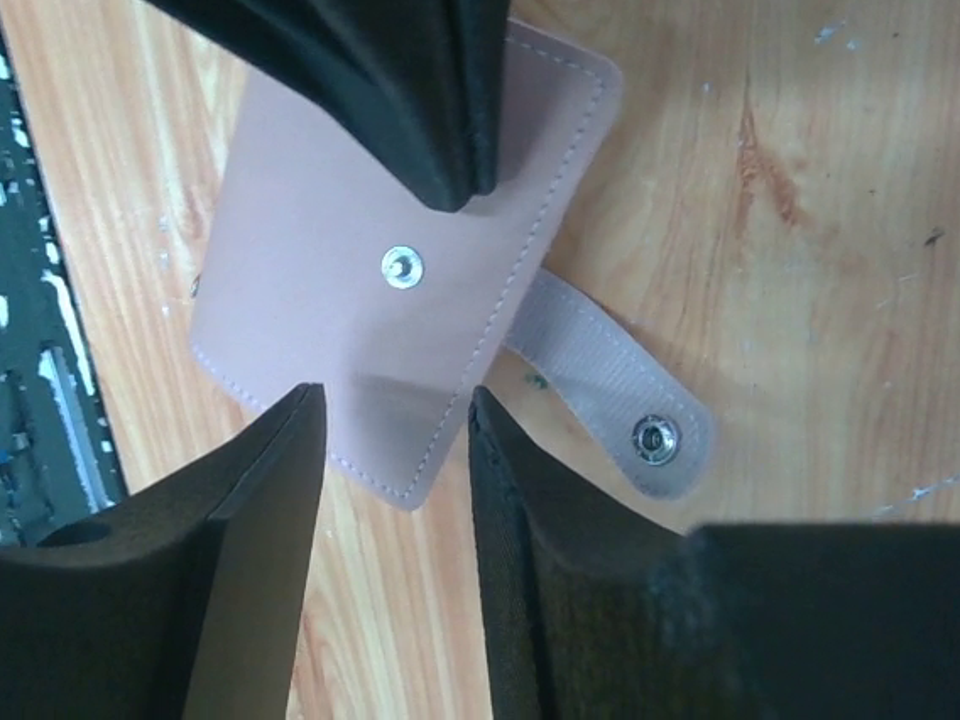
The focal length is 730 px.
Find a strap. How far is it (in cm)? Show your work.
Pixel: (638, 411)
Edge pixels: (576, 418), (645, 350)
Size in the image = √((645 − 576)² + (418 − 350)²) = 97 px
Physical size ≈ 2.2 cm
Depth = focal length × physical size ÷ size in the image = 730 × 2.2 ÷ 97 = 16.6 cm
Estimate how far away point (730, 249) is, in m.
0.144
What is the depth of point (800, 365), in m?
0.146
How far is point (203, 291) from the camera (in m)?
0.183
